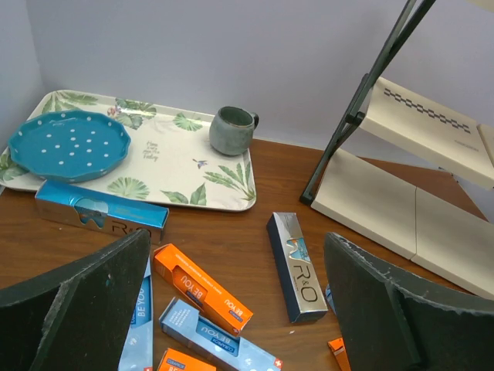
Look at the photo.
Query: The blue box at pixel [62, 202] stays put; if you carried the orange box at pixel [210, 297] there, would you move it right or left across the image?
Result: Left.
Query: Is the gripper opening of 0.8 in too narrow to fit around the orange box at pixel [210, 297]? (yes/no)
Result: Yes.
Query: Is the blue box at pixel [62, 202] wider than 5 in in width? (yes/no)
Result: No.
Query: In the picture, does the path from the orange box at pixel [210, 297] to the blue box at pixel [62, 202] go down or up?
Result: Up.
